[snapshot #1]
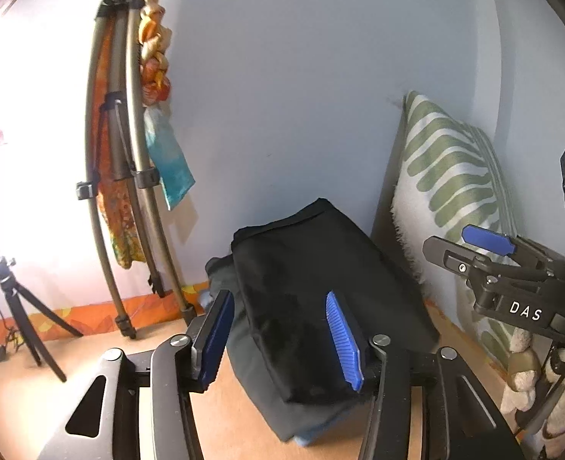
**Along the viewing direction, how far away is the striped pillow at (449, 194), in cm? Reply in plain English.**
37.6 cm from the camera.

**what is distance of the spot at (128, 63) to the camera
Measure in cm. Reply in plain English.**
Approximately 14.4 cm.

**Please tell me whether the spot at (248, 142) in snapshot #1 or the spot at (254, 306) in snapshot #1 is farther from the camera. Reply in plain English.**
It would be the spot at (248, 142) in snapshot #1.

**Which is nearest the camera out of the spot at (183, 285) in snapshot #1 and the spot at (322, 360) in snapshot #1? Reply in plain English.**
Pretty sure it's the spot at (322, 360) in snapshot #1.

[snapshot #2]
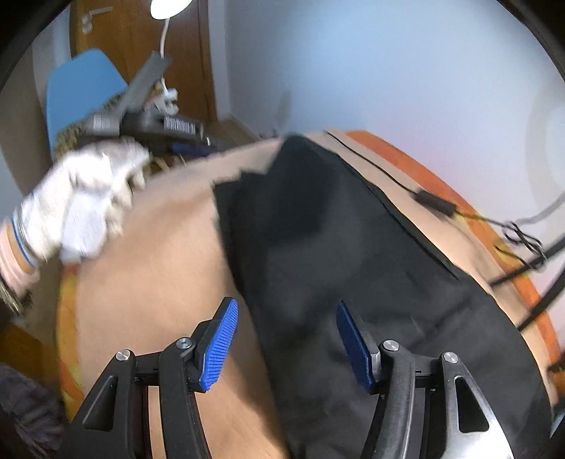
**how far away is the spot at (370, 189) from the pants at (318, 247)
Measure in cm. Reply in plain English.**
It comes to 13.3 cm.

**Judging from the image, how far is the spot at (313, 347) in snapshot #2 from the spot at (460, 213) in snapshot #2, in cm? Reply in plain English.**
Somewhere around 32.5 cm.

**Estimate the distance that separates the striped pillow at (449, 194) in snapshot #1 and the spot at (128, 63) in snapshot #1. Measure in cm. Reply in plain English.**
About 53.5 cm.

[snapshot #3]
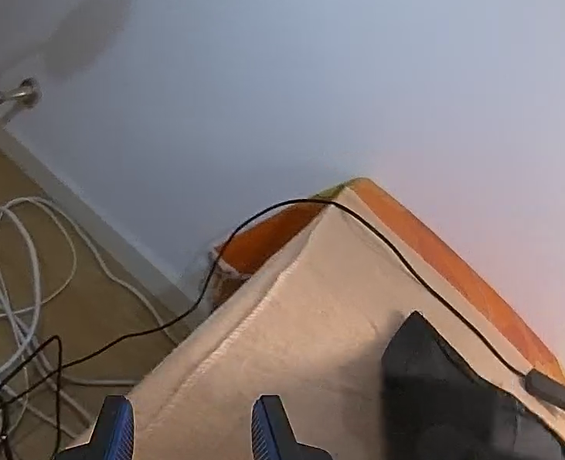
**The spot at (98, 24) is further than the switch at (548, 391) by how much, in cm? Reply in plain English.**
Something like 18.5 cm.

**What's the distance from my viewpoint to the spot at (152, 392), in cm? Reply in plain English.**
It's roughly 17.4 cm from the lens.

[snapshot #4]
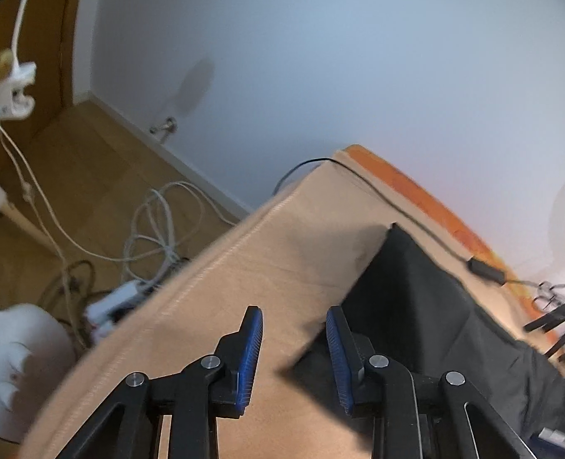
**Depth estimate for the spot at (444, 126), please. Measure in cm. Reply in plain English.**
I'd say 30.2 cm.

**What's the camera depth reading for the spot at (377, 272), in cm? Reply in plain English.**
Approximately 20.0 cm.

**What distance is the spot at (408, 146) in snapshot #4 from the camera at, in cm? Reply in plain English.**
35.2 cm.

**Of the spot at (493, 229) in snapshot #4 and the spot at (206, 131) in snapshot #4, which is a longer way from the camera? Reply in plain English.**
The spot at (206, 131) in snapshot #4 is the farther one.

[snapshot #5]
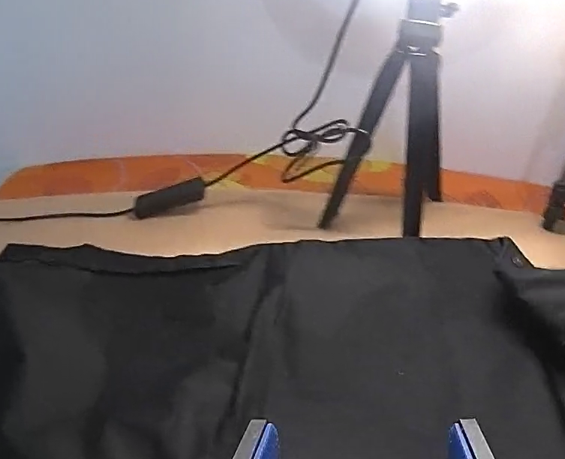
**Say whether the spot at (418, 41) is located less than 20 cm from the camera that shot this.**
No.

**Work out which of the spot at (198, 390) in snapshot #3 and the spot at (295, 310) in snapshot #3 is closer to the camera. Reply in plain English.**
That would be the spot at (198, 390) in snapshot #3.

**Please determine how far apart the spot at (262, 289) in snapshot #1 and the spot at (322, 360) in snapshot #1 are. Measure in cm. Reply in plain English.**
10.1 cm or so.

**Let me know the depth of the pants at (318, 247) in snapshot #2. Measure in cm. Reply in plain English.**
It's about 18.3 cm away.

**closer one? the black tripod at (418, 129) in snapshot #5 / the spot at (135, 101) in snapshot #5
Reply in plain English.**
Should be the black tripod at (418, 129) in snapshot #5.

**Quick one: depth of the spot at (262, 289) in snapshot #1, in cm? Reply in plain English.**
About 24.7 cm from the camera.

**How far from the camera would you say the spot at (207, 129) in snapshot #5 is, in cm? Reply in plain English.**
Close to 47.3 cm.

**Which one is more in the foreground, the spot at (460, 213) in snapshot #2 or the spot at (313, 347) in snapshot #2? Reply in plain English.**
The spot at (313, 347) in snapshot #2, it seems.

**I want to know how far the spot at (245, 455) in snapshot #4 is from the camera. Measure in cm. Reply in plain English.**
It's about 9.2 cm away.

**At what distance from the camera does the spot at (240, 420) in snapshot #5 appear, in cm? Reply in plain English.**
Maybe 21.3 cm.

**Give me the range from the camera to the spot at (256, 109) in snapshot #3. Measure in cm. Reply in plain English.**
50.9 cm.

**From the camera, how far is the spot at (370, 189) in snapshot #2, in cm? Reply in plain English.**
That's 25.9 cm.

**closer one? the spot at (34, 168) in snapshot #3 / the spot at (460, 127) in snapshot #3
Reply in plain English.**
Closer: the spot at (460, 127) in snapshot #3

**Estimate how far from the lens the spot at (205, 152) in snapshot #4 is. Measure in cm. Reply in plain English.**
Around 59.7 cm.

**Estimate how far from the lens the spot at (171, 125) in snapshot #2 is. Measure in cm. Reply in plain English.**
Roughly 15.7 cm from the viewpoint.

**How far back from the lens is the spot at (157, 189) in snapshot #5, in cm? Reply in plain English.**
38.7 cm from the camera.

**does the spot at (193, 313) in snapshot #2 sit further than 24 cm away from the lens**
No.

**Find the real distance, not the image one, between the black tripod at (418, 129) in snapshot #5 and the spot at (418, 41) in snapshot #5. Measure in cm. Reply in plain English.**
About 6.2 cm.

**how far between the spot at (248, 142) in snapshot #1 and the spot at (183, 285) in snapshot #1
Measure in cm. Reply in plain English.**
Approximately 27.2 cm.

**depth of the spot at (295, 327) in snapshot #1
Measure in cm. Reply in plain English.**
Looks like 20.6 cm.

